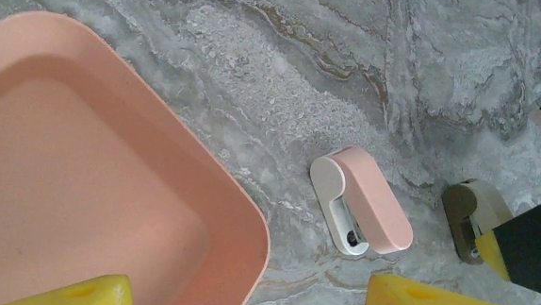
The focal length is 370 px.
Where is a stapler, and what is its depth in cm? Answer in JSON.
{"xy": [361, 202], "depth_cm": 20.8}
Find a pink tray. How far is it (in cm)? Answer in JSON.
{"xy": [243, 254], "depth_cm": 16.5}
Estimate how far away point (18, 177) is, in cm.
15.0
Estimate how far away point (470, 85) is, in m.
0.357
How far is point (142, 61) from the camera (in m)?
0.189
